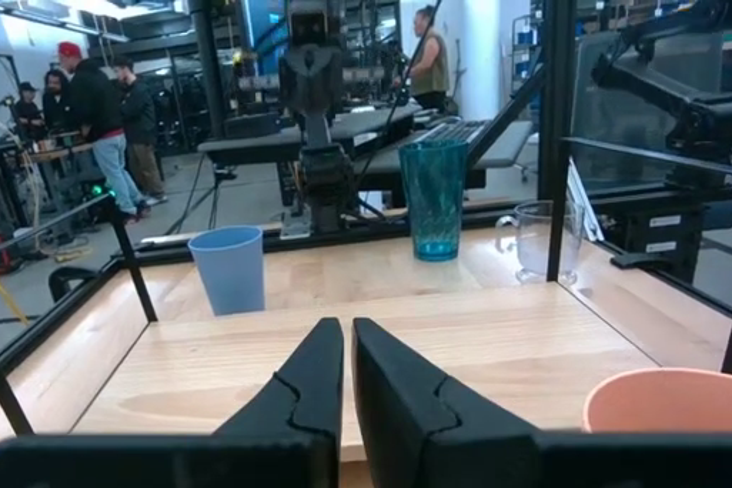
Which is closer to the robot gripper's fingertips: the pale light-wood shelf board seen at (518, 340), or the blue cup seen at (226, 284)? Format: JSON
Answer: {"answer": "pale light-wood shelf board"}
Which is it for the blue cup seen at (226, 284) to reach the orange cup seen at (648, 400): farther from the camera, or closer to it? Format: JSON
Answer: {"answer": "closer"}
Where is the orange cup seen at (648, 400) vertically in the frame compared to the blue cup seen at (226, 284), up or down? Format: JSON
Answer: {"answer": "down"}
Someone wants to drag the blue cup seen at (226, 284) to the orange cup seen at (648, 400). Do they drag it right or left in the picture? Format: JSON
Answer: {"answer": "right"}
